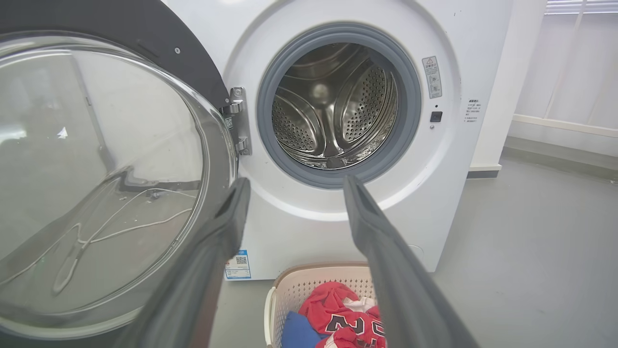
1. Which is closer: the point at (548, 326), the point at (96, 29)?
the point at (96, 29)
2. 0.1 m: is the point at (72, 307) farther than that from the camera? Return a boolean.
true
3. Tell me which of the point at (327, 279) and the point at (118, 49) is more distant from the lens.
the point at (327, 279)
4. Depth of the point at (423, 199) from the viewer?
about 0.564 m
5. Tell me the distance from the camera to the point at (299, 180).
about 0.552 m
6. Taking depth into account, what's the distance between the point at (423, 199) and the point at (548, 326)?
about 0.454 m
